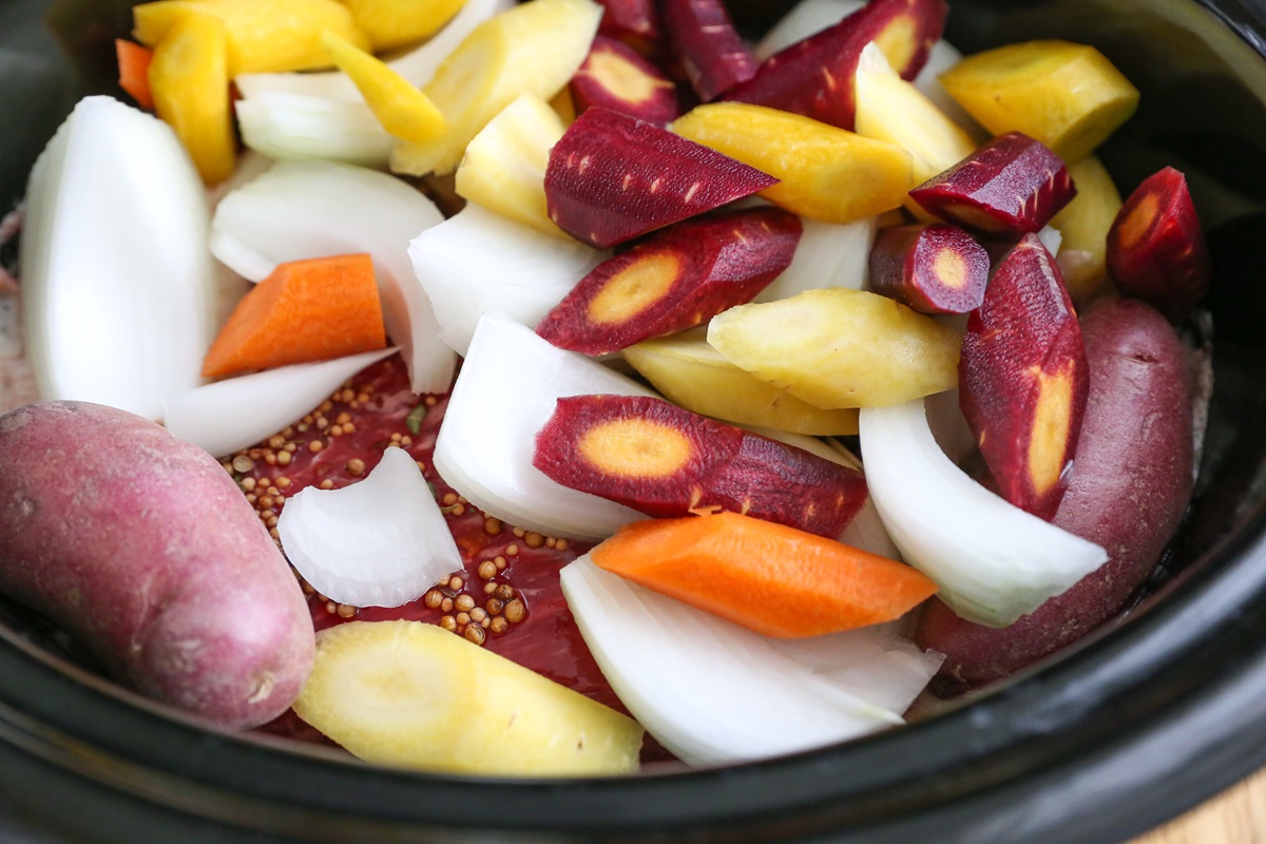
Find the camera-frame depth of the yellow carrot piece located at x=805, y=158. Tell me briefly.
I'd say 0.329 meters.

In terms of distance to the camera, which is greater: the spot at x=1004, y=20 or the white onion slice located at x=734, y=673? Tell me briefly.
The spot at x=1004, y=20 is the more distant one.

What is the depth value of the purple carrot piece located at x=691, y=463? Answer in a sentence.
The purple carrot piece located at x=691, y=463 sits about 0.305 meters away.

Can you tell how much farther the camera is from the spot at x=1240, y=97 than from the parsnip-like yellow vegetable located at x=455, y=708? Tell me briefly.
0.058 meters behind.

